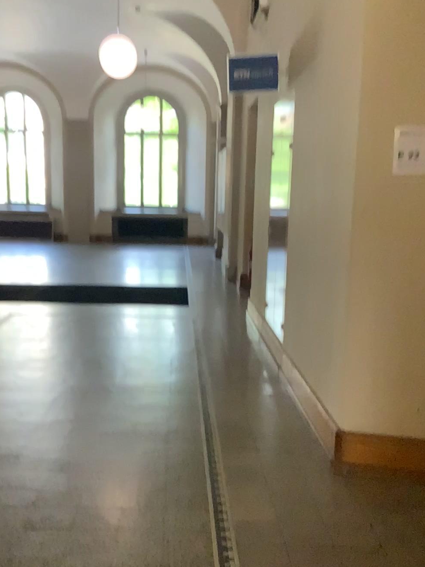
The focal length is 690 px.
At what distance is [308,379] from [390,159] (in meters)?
1.78

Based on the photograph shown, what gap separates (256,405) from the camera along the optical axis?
15.1ft

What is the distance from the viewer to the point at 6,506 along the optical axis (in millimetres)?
3065

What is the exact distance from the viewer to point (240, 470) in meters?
3.56

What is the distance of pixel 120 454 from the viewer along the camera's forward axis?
3.73 m

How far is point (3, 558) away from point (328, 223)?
243 cm

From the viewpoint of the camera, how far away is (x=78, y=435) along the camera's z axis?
3982 mm

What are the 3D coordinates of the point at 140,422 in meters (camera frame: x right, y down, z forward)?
(-0.45, 0.85, 4.23)

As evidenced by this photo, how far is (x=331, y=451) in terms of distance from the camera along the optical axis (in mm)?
3678

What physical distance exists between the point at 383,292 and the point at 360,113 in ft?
2.90

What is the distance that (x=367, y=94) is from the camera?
11.2 feet

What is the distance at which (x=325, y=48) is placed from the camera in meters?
4.07

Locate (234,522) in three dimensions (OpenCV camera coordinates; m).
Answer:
(0.09, 1.04, 2.99)

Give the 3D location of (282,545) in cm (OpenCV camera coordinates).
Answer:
(29, 107, 281)

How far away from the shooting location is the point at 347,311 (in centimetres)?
363
